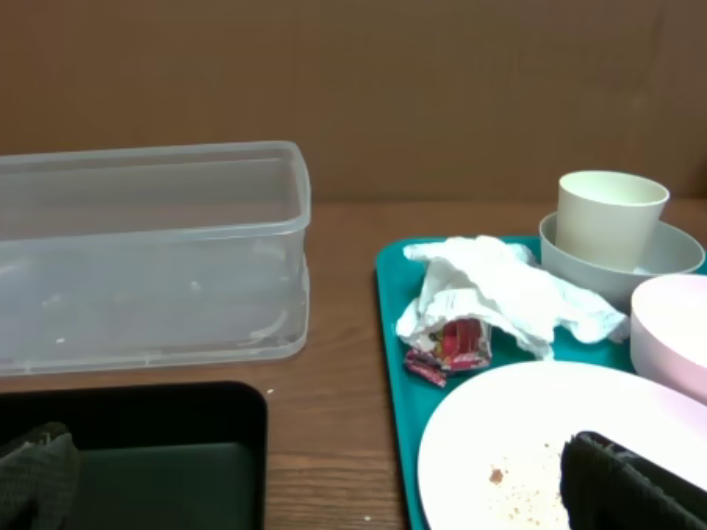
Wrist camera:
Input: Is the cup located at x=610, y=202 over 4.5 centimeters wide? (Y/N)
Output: Y
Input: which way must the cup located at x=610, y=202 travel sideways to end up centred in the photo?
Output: Left
